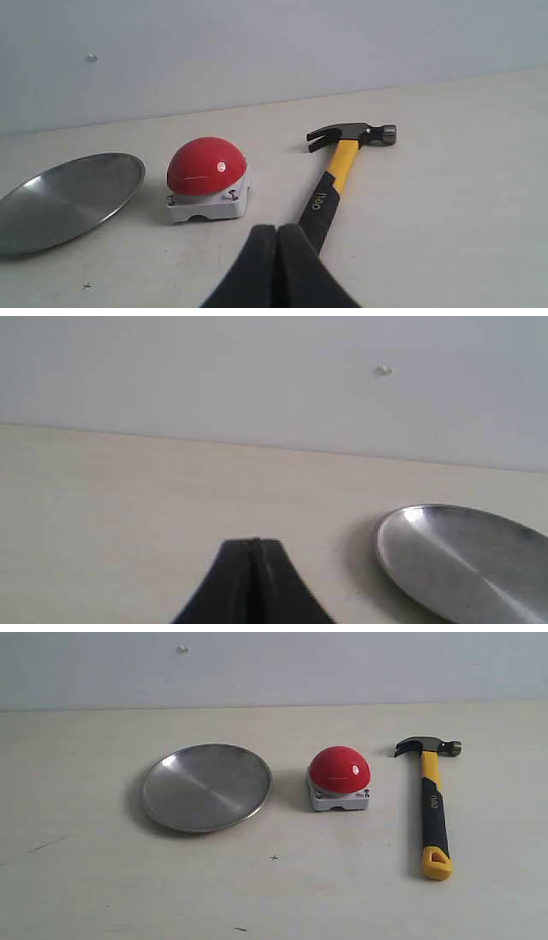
Align with the plate at column 487, row 569: left or right?
right
What's the approach distance from the fingertips to the plate at column 487, row 569? (in cm) Roughly is fine. Leave out the unit.
31
